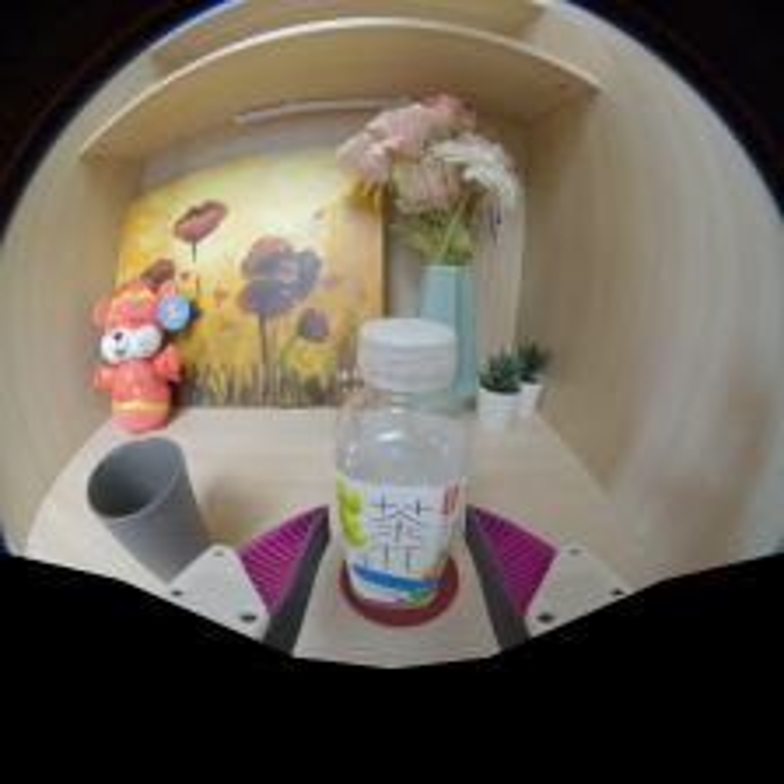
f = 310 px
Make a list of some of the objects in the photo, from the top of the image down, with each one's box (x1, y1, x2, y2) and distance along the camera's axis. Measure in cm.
- pink flower bouquet: [336, 94, 518, 266], 25.6 cm
- yellow flower painting: [116, 147, 385, 406], 37.5 cm
- light blue vase: [416, 262, 476, 402], 33.8 cm
- clear plastic bottle: [336, 318, 472, 609], 11.6 cm
- small potted succulent: [518, 340, 553, 416], 39.6 cm
- small potted succulent: [476, 350, 522, 430], 37.7 cm
- red round coaster: [340, 556, 458, 626], 18.6 cm

